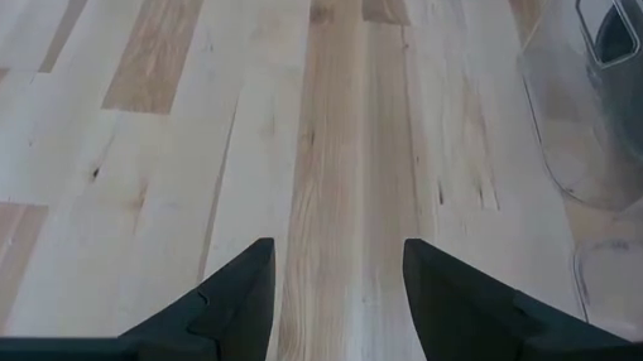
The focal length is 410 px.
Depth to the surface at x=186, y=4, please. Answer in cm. Roughly 32.8 cm
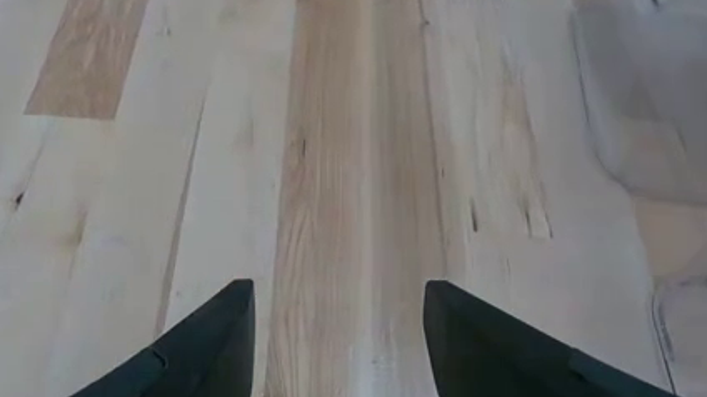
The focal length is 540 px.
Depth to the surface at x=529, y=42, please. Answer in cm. Roughly 33.9 cm
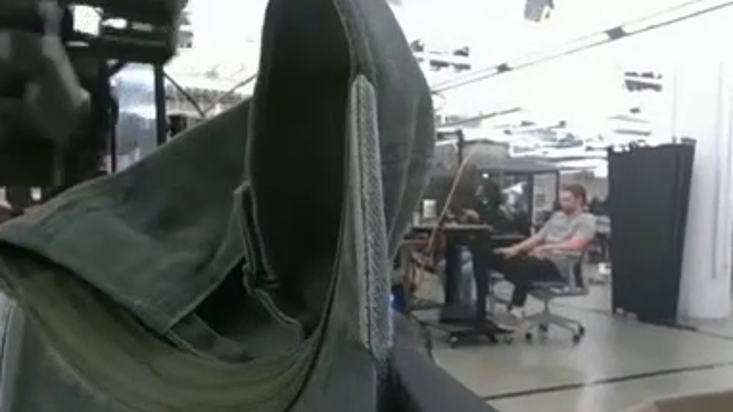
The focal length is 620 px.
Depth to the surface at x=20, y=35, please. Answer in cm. Roughly 22.7 cm
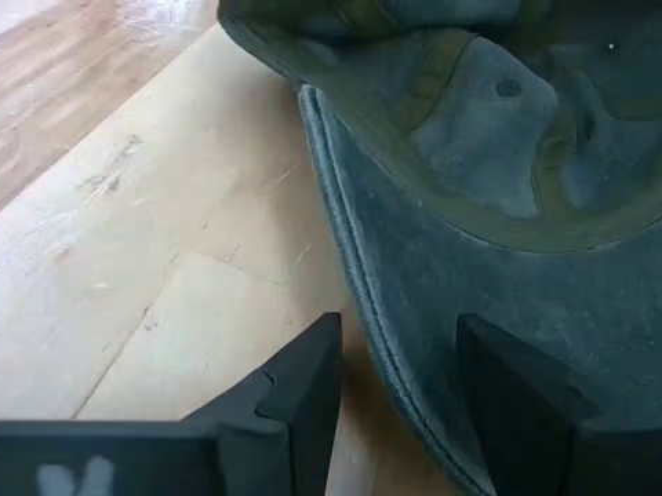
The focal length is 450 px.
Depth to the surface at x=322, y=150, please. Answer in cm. Roughly 11.9 cm
